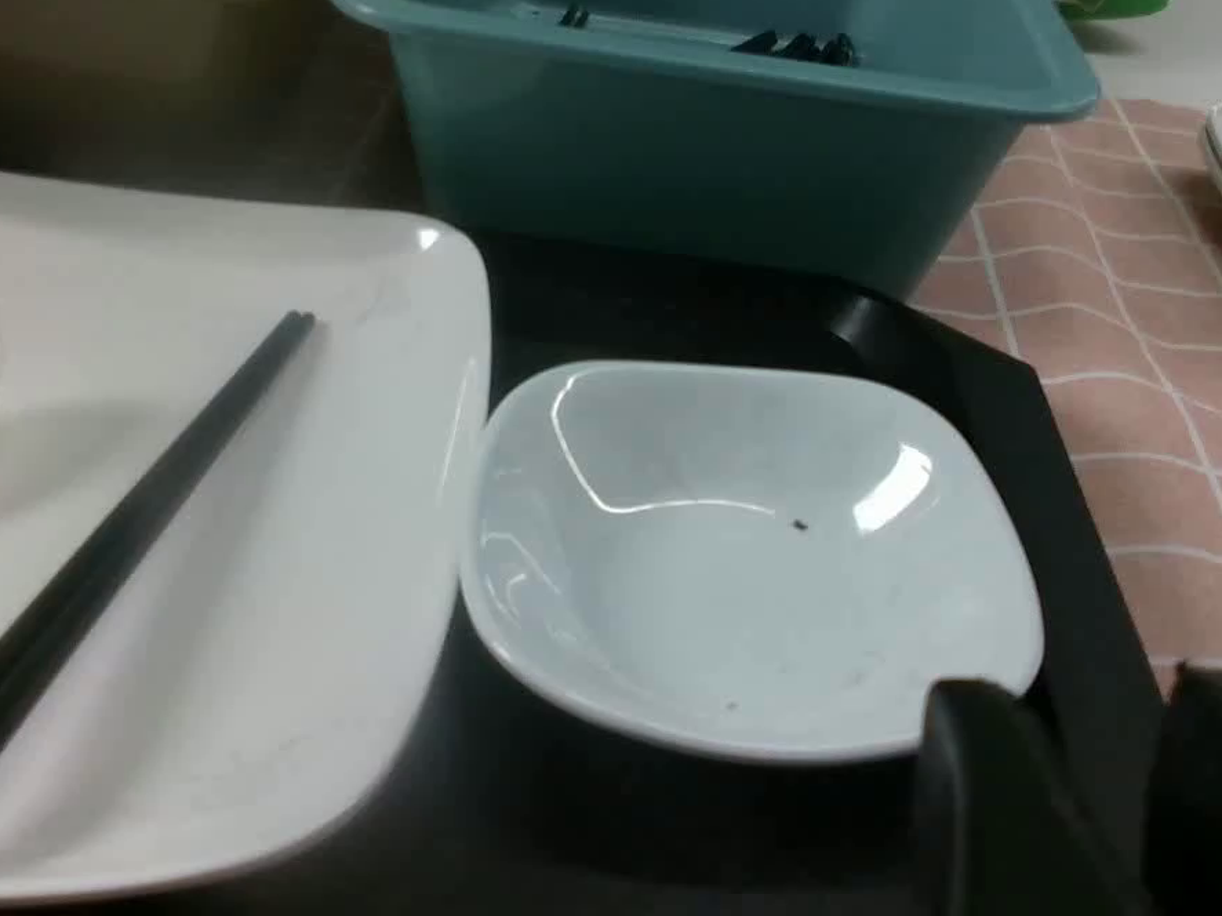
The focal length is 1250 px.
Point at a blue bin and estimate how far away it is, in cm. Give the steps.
Location: (694, 144)
Endpoints: (407, 111), (1088, 111)
Apparent span = 1088 - 407 = 681 px
Physical span: about 19.4 cm
Distance from the camera = focal length * physical span / apparent span = 1250 * 19.4 / 681 = 35.6 cm
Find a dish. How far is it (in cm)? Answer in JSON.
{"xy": [748, 542], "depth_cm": 31.8}
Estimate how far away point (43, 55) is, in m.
0.38
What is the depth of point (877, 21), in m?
0.57
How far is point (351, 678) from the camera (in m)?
0.27
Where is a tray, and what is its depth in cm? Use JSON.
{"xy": [1058, 475], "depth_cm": 31.8}
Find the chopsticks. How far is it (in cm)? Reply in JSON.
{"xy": [99, 573], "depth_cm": 29.0}
